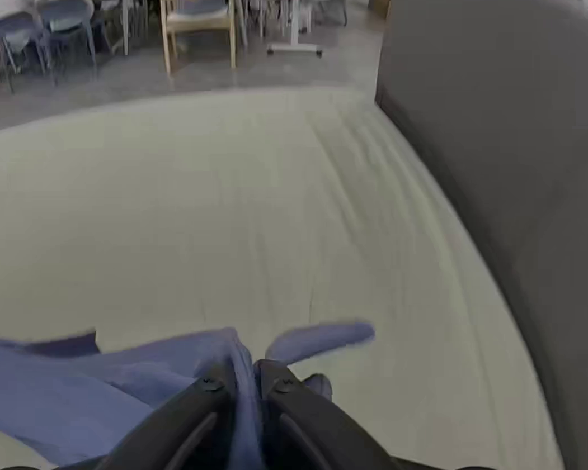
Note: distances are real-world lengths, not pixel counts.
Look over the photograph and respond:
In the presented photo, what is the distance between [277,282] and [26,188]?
26.27 inches

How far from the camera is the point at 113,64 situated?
2304mm

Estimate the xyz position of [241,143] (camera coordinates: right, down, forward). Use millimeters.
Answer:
(-124, -224, 746)

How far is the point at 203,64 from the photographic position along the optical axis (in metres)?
2.28

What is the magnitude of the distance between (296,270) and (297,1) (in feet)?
8.39

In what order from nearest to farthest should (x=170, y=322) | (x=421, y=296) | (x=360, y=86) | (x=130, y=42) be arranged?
(x=170, y=322)
(x=421, y=296)
(x=360, y=86)
(x=130, y=42)

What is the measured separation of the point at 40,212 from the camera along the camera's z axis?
54.9cm

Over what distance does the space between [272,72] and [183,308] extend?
222.0 centimetres

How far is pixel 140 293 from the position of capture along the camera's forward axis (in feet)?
1.53

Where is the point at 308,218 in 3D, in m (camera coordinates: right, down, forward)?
(0.028, -0.032, 0.604)

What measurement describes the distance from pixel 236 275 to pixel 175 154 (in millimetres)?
374

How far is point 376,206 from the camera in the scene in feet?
2.11

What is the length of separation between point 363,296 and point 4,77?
4.41 metres

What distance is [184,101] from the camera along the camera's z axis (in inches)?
34.97

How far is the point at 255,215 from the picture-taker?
59.6cm

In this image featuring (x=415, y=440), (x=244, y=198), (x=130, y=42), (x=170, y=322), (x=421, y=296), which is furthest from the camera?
(x=130, y=42)

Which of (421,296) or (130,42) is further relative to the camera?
(130,42)

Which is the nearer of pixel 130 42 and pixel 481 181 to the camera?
pixel 481 181

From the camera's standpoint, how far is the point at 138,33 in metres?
2.77

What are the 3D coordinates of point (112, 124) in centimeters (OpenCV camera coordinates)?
(-51.9, -32.8, 78.8)

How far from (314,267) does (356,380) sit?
0.647 feet

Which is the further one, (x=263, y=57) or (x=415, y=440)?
(x=263, y=57)

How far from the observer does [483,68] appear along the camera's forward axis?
1.660 feet
